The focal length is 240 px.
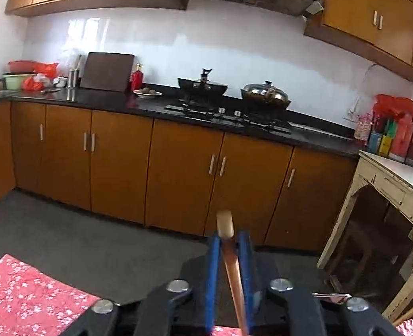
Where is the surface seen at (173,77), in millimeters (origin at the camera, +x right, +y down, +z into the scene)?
(-251, -659, 1708)

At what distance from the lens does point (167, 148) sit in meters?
1.294

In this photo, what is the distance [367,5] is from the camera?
1.059 metres

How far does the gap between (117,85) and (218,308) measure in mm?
1595

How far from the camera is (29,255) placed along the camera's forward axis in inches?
39.72

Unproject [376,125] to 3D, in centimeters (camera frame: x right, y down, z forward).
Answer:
(129.8, -34.1, 154.6)

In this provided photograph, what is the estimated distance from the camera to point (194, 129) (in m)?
1.247

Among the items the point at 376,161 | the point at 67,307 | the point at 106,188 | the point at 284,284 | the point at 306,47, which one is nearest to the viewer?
the point at 284,284

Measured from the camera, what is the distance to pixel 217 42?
5.246 ft

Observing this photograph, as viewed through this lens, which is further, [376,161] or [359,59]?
[359,59]

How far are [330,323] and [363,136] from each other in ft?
6.417

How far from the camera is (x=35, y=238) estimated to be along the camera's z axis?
114.0 cm

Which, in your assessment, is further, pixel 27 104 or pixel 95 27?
pixel 95 27

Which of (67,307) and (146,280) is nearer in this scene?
(67,307)

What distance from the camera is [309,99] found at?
1.671 metres

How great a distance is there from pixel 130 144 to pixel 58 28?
57.76 inches

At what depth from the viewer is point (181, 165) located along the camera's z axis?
1322 mm

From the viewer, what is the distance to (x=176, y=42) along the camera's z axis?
1.624 metres

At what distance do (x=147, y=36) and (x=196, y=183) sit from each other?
117.6 centimetres

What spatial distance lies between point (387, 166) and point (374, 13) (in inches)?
41.08

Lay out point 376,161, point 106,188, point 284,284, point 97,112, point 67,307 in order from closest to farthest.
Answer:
point 284,284
point 67,307
point 376,161
point 97,112
point 106,188

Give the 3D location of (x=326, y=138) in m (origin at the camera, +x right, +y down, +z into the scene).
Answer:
(0.778, -0.196, 1.457)

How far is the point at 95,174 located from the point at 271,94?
44.98 inches
